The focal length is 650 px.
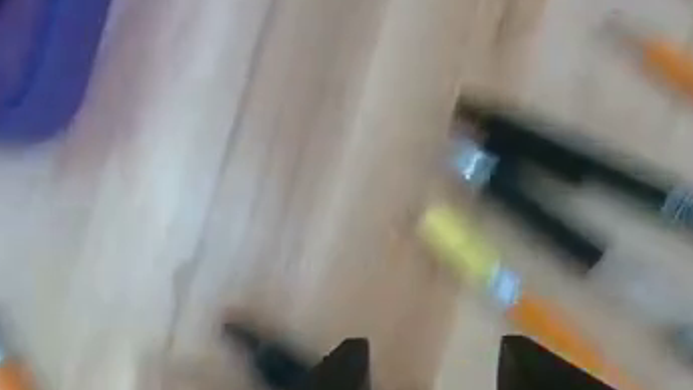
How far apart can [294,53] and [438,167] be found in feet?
0.173

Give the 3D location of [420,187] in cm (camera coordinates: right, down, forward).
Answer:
(2.1, -0.2, 18.6)

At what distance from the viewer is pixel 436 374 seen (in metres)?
0.180

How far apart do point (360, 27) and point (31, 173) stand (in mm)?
103

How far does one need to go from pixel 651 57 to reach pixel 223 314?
14.3 centimetres

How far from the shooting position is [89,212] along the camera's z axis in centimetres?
18.9

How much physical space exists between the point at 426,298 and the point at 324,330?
0.030 meters

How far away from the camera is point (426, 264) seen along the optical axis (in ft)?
0.602

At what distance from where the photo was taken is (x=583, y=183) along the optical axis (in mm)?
182

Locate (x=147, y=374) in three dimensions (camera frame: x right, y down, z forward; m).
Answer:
(-0.056, 0.051, 0.184)

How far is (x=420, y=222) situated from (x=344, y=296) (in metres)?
0.030

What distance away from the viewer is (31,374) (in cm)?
18.5

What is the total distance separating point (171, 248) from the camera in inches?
7.37

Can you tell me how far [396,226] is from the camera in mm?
185

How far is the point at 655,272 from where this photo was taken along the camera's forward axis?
18.0 centimetres

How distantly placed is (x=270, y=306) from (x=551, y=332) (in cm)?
7.9

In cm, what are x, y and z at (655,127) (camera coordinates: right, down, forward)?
(8.9, -1.9, 18.4)

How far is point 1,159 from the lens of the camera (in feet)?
0.630
